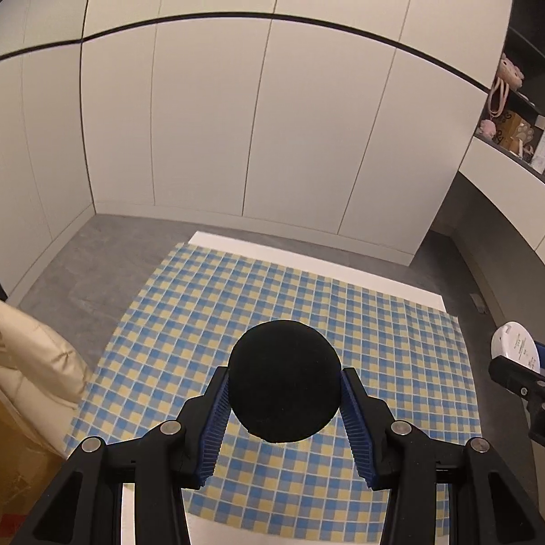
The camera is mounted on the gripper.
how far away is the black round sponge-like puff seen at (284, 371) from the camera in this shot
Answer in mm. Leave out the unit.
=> 105
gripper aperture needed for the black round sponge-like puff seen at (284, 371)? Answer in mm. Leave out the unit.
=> 44
